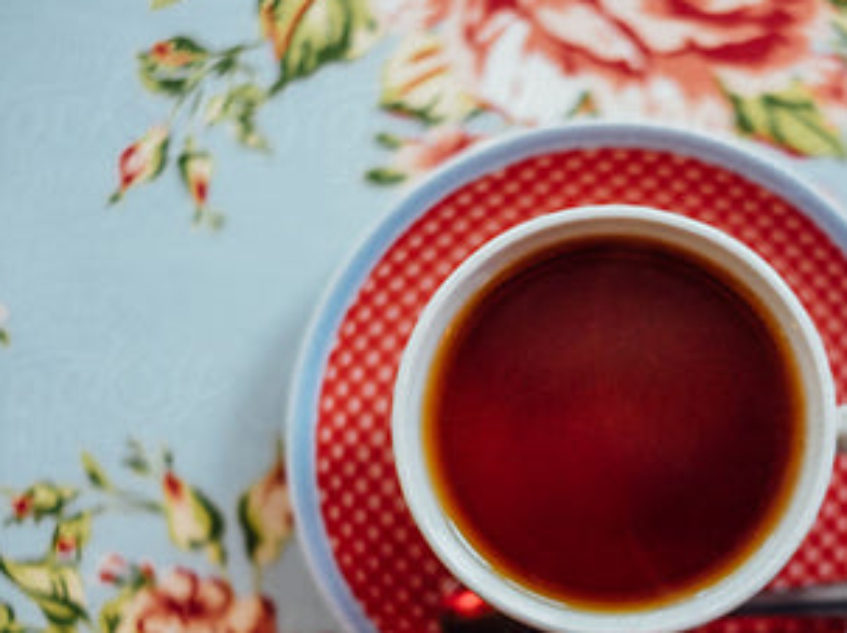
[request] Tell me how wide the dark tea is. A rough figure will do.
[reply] 8 cm
